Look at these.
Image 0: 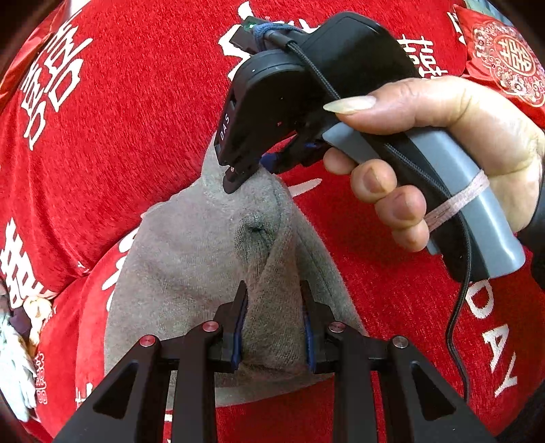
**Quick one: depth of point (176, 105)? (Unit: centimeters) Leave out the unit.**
24.3

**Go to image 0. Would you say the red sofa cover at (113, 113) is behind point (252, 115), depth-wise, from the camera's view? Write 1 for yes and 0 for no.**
1

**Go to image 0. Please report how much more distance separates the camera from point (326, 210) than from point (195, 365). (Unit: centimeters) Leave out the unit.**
14.2

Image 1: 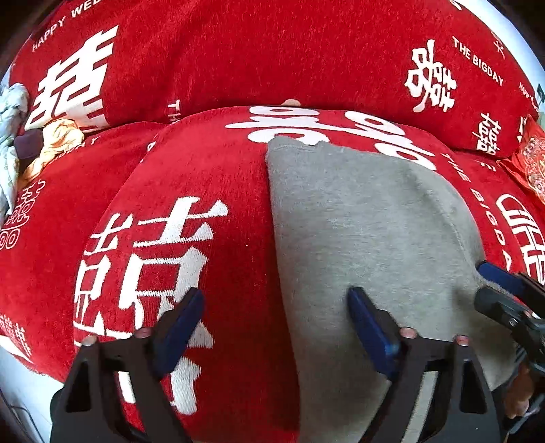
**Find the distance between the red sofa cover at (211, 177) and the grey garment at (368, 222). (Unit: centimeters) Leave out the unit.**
17.0

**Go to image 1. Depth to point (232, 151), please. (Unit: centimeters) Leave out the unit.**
25.9

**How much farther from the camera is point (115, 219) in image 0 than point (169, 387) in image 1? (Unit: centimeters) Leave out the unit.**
20.2

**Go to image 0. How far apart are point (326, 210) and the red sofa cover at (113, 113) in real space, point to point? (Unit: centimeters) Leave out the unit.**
34.1

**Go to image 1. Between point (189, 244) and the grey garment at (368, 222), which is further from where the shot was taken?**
point (189, 244)

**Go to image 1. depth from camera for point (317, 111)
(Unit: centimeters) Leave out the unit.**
38.4

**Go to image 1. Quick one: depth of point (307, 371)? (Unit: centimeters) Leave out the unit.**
9.2

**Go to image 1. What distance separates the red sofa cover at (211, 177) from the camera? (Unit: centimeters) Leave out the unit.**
22.4

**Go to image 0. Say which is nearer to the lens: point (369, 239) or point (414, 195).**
point (414, 195)

